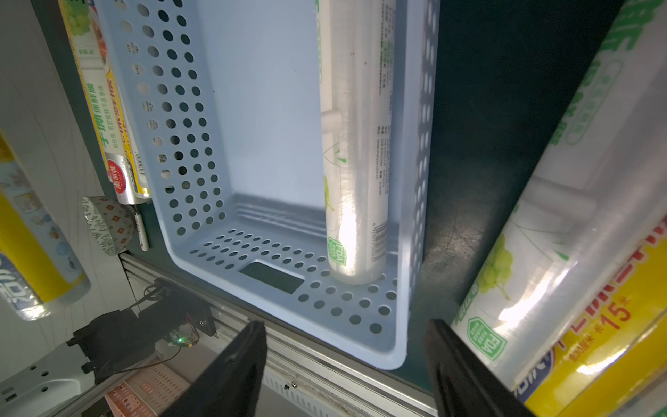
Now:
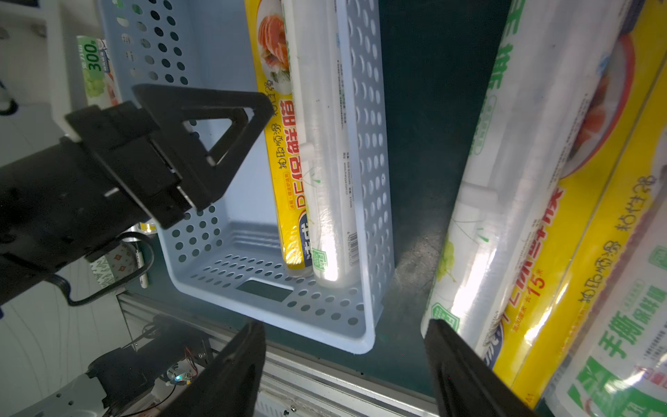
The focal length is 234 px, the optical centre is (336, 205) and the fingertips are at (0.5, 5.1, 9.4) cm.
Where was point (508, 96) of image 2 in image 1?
[647, 62]
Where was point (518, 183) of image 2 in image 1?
[632, 190]
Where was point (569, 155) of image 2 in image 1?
out of view
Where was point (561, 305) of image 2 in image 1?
[643, 344]
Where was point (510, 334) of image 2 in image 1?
[563, 361]
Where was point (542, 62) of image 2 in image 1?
out of view
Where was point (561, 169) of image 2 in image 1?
out of view
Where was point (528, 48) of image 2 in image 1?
out of view
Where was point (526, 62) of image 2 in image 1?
out of view
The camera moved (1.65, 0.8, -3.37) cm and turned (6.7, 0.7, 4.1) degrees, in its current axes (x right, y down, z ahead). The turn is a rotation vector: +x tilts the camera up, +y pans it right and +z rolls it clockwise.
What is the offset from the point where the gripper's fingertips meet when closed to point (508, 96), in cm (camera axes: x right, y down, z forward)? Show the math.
Same point in image 1: (647, 62)
Lens distortion: small
With the camera's turn undone = (647, 62) rotated by (-6.7, -0.7, -4.1) degrees = (610, 80)
Shift in x = 610 - 508 = 102 px
Pixels from centre = 610 - 336 = 274 px
Depth = (focal length × move right - pixels from centre × move ahead) / shift = (234 × 1.65 - 274 × (-3.37)) / 102 = (386.1 - (-923.38)) / 102 = 1309.48 / 102 = 12.8 cm
Right of the camera ≈ 9.4 cm
Down from the camera ≈ -5.6 cm
From the fingertips = (right, down, depth) - fingertips = (9.4, -5.6, 12.8) - (0.5, 5.1, 9.4) = (8.9, -10.7, 3.4) cm
Between the fingers? no
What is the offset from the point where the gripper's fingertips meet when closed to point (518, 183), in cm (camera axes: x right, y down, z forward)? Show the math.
Same point in image 1: (632, 190)
Lens distortion: small
With the camera's turn undone = (632, 190) rotated by (-6.7, -0.7, -4.1) degrees = (622, 197)
Shift in x = 622 - 518 = 104 px
Pixels from centre = 622 - 336 = 286 px
Depth = (focal length × move right - pixels from centre × move ahead) / shift = (234 × 1.65 - 286 × (-3.37)) / 104 = (386.1 - (-963.82)) / 104 = 1349.92 / 104 = 13.0 cm
Right of the camera = (x - centre x) × depth / focal length = (518 - 336) × 13.0 / 234 = 10.1 cm
Down from the camera = (y - centre y) × depth / focal length = (183 - 205) × 13.0 / 234 = -1.2 cm
From the fingertips = (right, down, depth) - fingertips = (10.1, -1.2, 13.0) - (0.5, 5.1, 9.4) = (9.6, -6.3, 3.6) cm
Between the fingers? no
